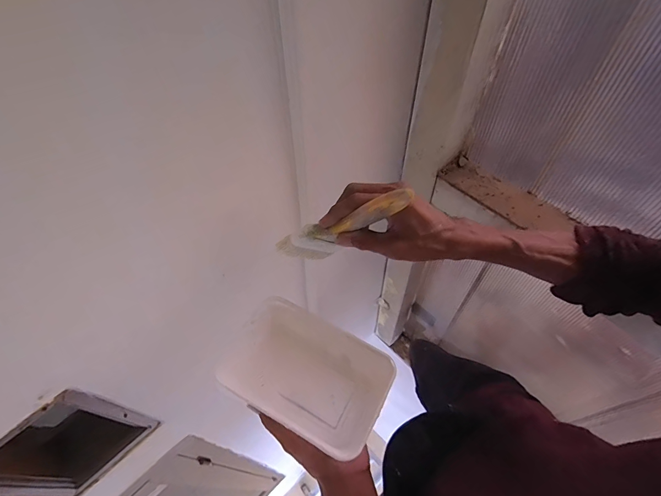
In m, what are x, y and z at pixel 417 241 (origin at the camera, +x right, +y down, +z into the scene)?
(0.085, -0.007, 0.346)

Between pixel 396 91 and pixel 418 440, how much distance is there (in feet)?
1.73

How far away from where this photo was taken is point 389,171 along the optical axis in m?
0.68

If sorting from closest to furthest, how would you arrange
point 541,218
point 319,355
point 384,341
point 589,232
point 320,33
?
point 589,232 → point 319,355 → point 320,33 → point 541,218 → point 384,341

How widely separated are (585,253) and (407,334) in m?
1.06

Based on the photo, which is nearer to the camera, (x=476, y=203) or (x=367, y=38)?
(x=367, y=38)

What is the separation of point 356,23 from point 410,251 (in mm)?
359

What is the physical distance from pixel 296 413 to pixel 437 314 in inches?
31.63

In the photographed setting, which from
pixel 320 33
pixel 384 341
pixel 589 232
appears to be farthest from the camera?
pixel 384 341

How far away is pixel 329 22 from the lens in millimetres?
506

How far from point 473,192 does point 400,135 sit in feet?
0.53

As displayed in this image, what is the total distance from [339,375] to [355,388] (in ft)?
0.08

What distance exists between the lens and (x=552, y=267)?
0.36 m

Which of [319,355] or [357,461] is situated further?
[319,355]

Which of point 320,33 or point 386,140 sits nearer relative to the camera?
point 320,33

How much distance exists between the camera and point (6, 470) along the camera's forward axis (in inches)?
20.23

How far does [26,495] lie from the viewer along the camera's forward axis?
0.47m

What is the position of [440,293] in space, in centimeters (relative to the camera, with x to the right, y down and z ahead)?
(32.5, 13.4, 104.3)

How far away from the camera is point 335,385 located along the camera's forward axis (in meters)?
0.40

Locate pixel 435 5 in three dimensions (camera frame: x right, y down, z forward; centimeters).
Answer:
(13.8, -31.7, 46.3)

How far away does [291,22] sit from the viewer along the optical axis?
0.33 meters

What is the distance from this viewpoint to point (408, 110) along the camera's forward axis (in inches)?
23.45

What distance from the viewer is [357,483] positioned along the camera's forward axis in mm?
358
